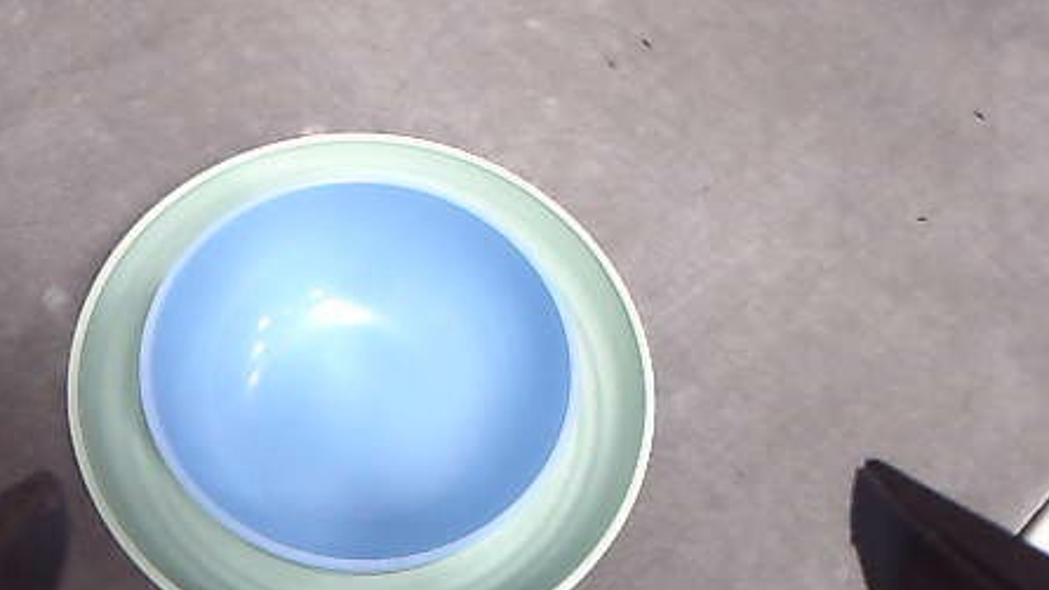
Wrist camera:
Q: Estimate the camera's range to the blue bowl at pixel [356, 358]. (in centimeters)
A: 39.1 cm.
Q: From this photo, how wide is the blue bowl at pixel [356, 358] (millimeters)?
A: 138 mm.
